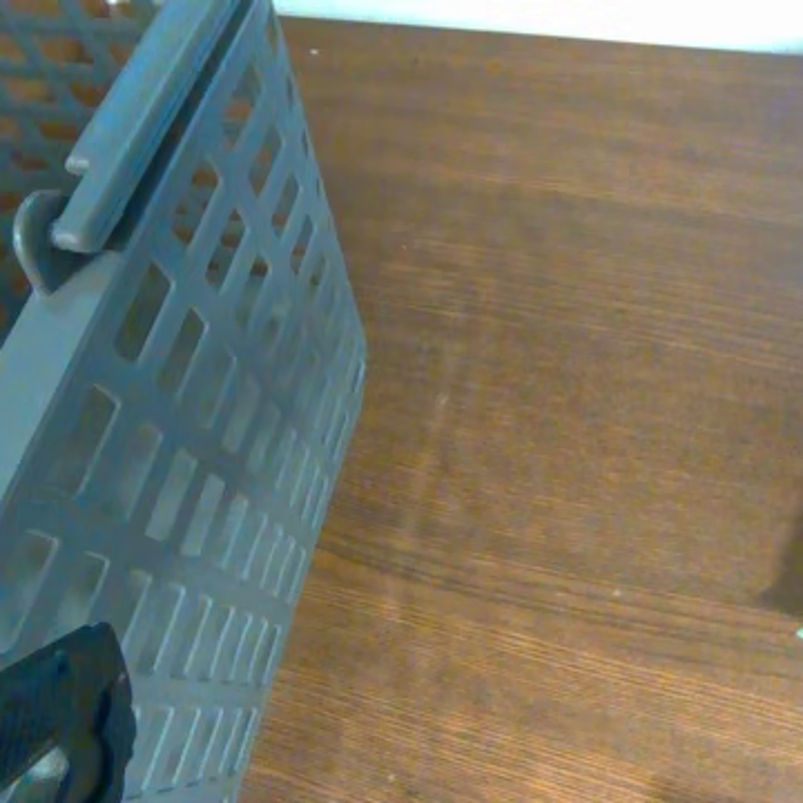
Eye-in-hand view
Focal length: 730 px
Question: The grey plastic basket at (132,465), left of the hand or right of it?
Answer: left

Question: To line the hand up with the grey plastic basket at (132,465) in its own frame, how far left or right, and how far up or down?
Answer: 9.1 centimetres to the left, 2.4 centimetres down

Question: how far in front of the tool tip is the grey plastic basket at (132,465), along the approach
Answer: 8.9 centimetres

